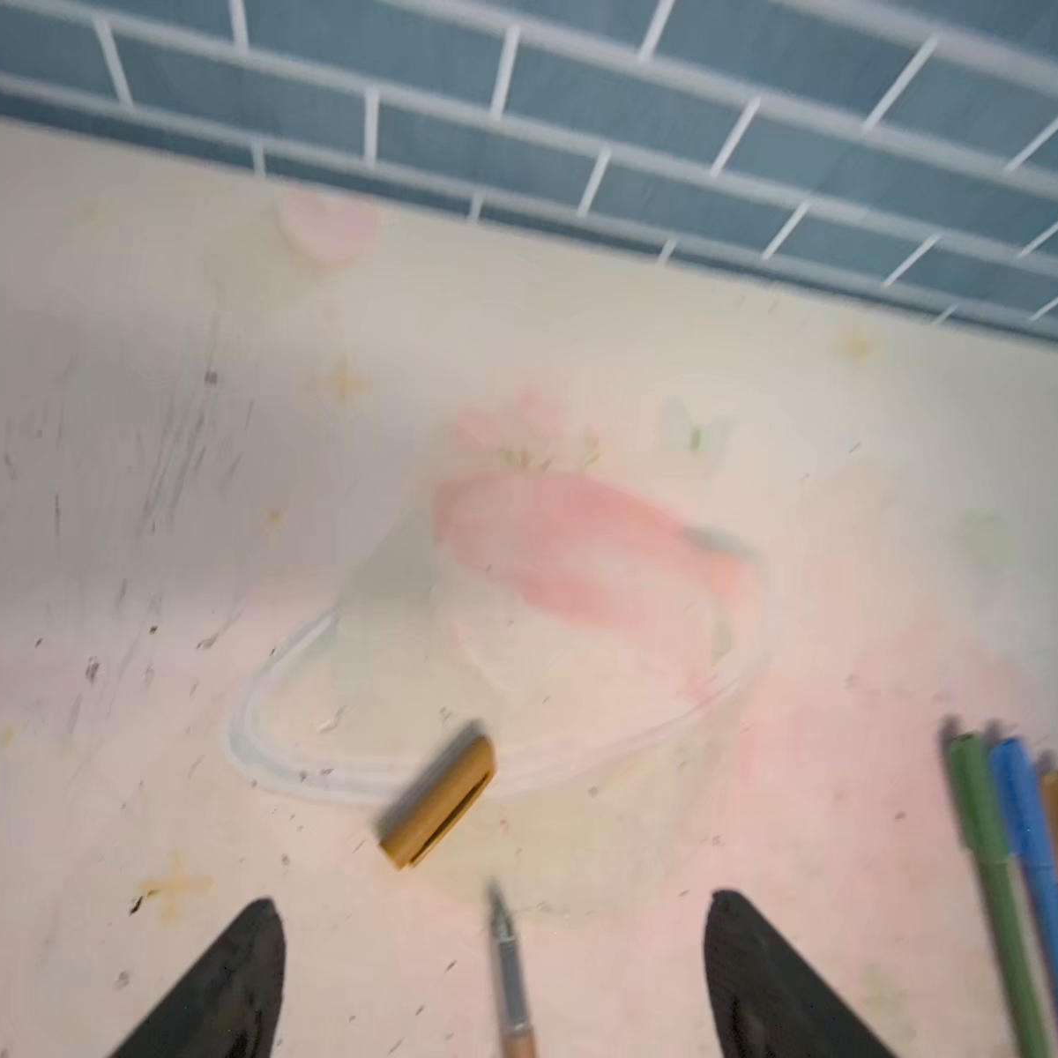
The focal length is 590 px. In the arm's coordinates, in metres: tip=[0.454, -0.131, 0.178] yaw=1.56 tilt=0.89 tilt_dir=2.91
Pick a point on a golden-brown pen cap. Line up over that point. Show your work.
Golden-brown pen cap: at (452, 784)
Spot straight below the gripper: (392, 862)
Error right in the image ≈ 0.023 m
Error up in the image ≈ 0.027 m
Image right, in the arm's axes = (cos(yaw), sin(yaw)) = (cos(1.56), sin(1.56)) = (0.011, 1.000)
Image up, in the arm's axes = (-sin(yaw), cos(yaw)) = (-1.000, 0.011)
Move = error right × image right + error up × image up = 0.023 × (0.011, 1.000) + 0.027 × (-1.000, 0.011) = (-0.027, 0.023) m
Goal = tip + move = (0.454, -0.131) + (-0.027, 0.023) = (0.427, -0.108) m
Length of the move = √((-0.027)² + 0.023²) = 0.035 m
Lined up already (within 0.02 m)? 0.035 ≥ 0.02, so no
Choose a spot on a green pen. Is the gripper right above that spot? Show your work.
Green pen: at (969, 773)
Spot straight below the gripper: (392, 862)
Error right in the image ≈ 0.289 m
Error up in the image ≈ 0.034 m
Image right, in the arm's axes = (cos(yaw), sin(yaw)) = (cos(1.56), sin(1.56)) = (0.011, 1.000)
Image up, in the arm's axes = (-sin(yaw), cos(yaw)) = (-1.000, 0.011)
Move = error right × image right + error up × image up = 0.289 × (0.011, 1.000) + 0.034 × (-1.000, 0.011) = (-0.031, 0.289) m
Goal = tip + move = (0.454, -0.131) + (-0.031, 0.289) = (0.423, 0.158) m
Length of the move = √((-0.031)² + 0.289²) = 0.291 m
Lined up (within 0.02 m)? 0.291 ≥ 0.02, so no
